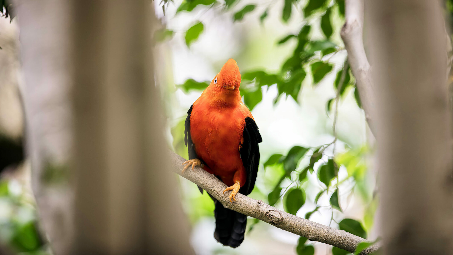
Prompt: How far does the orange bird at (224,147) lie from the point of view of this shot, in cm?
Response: About 56.6 cm.

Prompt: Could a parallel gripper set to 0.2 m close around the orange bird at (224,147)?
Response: Yes.

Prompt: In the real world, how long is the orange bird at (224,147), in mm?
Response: About 290 mm.

